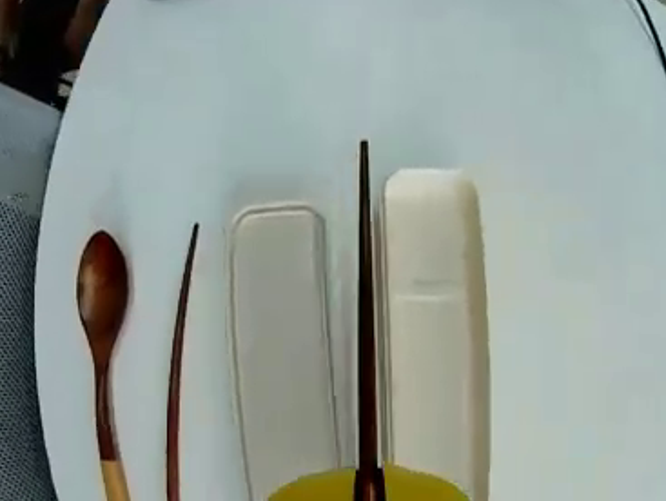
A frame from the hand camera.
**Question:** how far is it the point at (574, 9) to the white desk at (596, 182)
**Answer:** 216 millimeters

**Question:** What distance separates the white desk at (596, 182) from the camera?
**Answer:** 223 millimeters

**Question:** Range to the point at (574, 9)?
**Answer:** 277 millimeters

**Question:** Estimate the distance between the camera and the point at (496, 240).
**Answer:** 211 millimeters

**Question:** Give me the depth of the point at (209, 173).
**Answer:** 223 millimeters

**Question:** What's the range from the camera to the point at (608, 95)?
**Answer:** 246 millimeters

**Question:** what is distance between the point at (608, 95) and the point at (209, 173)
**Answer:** 319 millimeters

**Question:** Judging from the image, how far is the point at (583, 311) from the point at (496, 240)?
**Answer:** 74 millimeters

